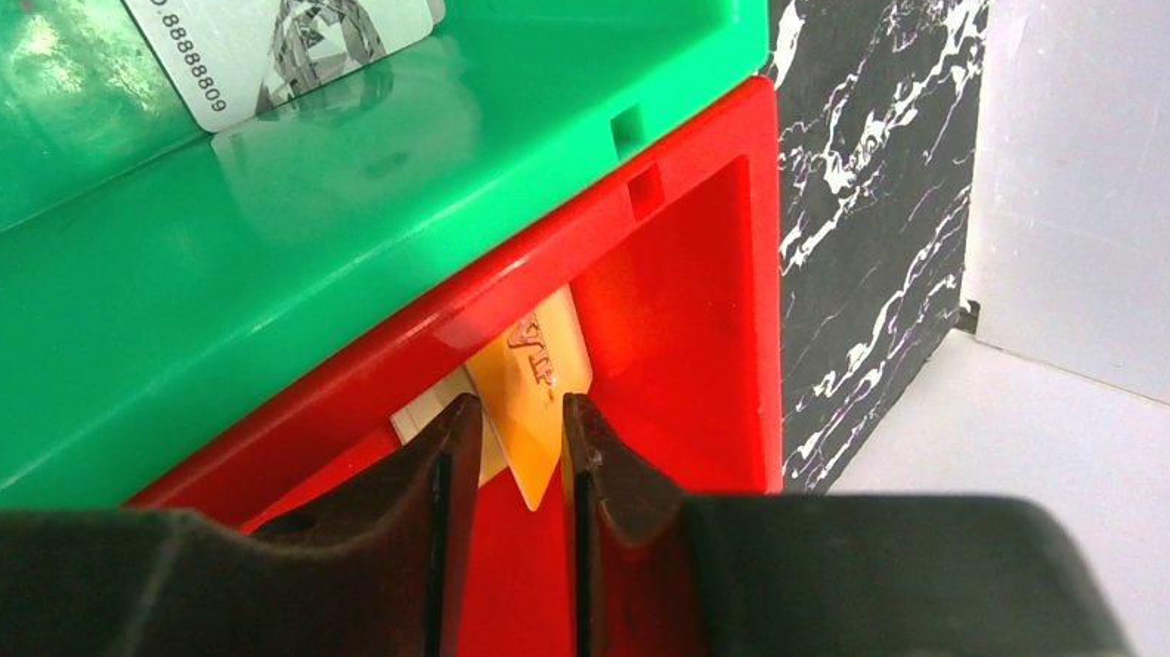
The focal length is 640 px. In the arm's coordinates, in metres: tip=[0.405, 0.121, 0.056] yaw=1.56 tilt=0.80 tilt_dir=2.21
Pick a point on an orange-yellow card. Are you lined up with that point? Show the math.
Orange-yellow card: at (536, 369)
Going straight down, the gripper lands at: (487, 386)
Gap right in the image ≈ 0.017 m
Gap up in the image ≈ -0.003 m
Image right, in the arm's axes = (cos(yaw), sin(yaw)) = (cos(1.56), sin(1.56)) = (0.011, 1.000)
Image up, in the arm's axes = (-sin(yaw), cos(yaw)) = (-1.000, 0.011)
Move = gap right × image right + gap up × image up = 0.017 × (0.011, 1.000) + (-0.003) × (-1.000, 0.011) = (0.003, 0.017) m
Goal = tip + move = (0.405, 0.121) + (0.003, 0.017) = (0.408, 0.138) m
Length of the move = √(0.003² + 0.017²) = 0.017 m
Lined up (within 0.02 m)? 0.017 < 0.02, so yes
